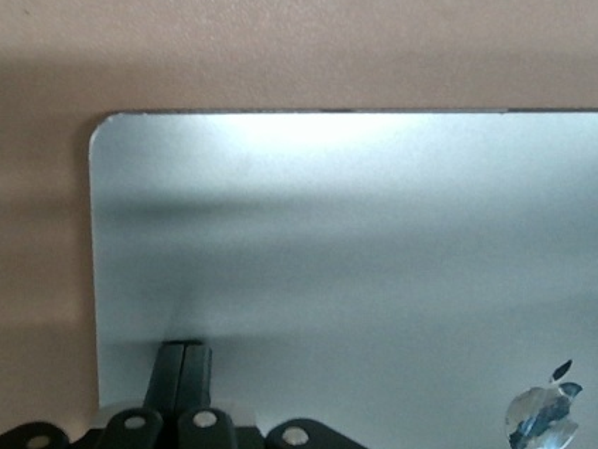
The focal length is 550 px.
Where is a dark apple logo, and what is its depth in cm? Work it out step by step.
Position in the image: (544, 415)
Edges: (508, 444), (576, 397)
Size in the image = √((576 − 508)² + (444 − 397)²) = 83 px
True size ≈ 3.0 cm
Depth = focal length × true size ÷ size in the image = 550 × 3.0 ÷ 83 = 19.9 cm
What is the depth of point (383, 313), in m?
0.174
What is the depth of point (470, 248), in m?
0.174
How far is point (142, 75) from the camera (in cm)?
14.7
